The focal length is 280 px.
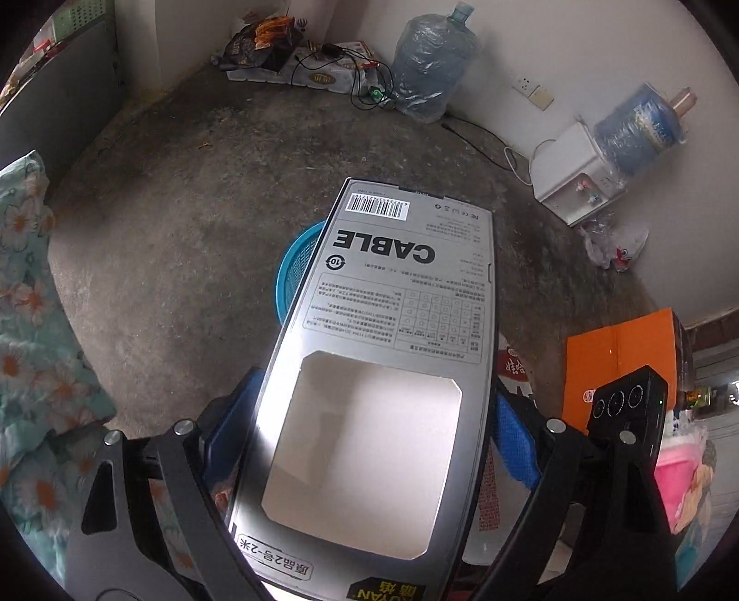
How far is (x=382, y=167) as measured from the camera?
773mm

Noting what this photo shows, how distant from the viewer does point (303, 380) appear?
91 mm

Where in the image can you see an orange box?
(619,365)

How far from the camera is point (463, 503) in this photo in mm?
71

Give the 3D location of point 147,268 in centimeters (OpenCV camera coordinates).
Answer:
(-50.7, -5.9, 49.2)

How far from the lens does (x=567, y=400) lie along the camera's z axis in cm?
75.7

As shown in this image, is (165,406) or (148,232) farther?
(148,232)

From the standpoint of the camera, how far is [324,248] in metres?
0.118

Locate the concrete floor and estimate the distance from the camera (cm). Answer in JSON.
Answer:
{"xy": [185, 208], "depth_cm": 55.7}

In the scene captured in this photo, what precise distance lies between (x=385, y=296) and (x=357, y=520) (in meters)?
0.081

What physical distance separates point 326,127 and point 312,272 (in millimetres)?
825

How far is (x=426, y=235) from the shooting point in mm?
124

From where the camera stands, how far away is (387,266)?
115mm

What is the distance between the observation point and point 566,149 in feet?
2.761

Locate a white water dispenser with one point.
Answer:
(578, 180)

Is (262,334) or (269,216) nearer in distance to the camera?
(262,334)

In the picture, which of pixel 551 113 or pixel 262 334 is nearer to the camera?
pixel 262 334

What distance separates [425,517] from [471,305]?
8.0 cm

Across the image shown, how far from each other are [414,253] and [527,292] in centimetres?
86.2

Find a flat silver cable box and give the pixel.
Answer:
(393, 324)

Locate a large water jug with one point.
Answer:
(434, 65)

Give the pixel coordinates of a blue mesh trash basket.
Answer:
(296, 273)

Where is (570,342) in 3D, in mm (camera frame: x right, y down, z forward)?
(713, 172, 829)
